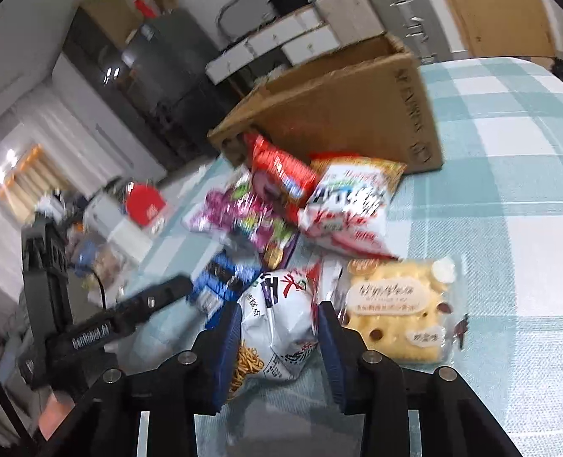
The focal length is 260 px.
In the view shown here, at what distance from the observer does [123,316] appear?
0.401 ft

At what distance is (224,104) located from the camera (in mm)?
2130

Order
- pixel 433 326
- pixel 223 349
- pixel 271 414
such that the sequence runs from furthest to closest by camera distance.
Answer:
pixel 271 414 > pixel 433 326 > pixel 223 349

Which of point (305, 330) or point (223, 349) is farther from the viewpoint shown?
point (305, 330)

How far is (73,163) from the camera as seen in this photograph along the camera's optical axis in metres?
2.68

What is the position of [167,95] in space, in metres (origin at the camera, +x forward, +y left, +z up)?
(2.151, 1.121, 1.352)

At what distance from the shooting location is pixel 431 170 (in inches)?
8.34

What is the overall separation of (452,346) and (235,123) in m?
0.25

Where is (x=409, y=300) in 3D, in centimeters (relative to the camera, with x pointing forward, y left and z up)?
(12.4, -7.0, -3.8)

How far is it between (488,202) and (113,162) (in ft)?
13.40

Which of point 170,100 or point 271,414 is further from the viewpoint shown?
point 170,100

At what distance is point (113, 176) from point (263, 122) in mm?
3871

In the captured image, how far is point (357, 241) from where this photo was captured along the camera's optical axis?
16.7 centimetres

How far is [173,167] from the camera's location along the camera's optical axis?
3089 millimetres

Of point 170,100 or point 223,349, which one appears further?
point 170,100

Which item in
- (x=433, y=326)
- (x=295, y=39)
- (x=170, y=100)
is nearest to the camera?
(x=433, y=326)

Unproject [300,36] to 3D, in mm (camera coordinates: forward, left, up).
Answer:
(1470, -140, 1384)

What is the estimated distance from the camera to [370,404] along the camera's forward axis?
0.06 m

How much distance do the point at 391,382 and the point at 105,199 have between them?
1.22 m

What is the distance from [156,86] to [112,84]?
0.75 metres

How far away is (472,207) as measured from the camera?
6.40 inches

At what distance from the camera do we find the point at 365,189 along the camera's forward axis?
172 millimetres

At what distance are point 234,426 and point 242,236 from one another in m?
0.15
